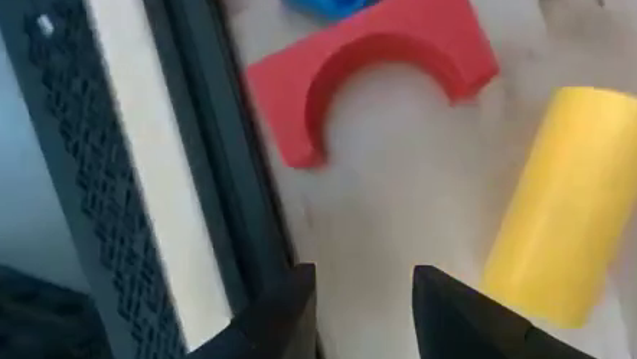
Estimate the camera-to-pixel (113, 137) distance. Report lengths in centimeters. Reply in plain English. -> Close to 45.5 cm.
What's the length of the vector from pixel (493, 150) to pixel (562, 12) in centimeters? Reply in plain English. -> Just about 4.7 cm.
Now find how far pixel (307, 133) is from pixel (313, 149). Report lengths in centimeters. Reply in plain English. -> ~0.5 cm
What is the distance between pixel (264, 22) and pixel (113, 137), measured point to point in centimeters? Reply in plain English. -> 35.1 cm
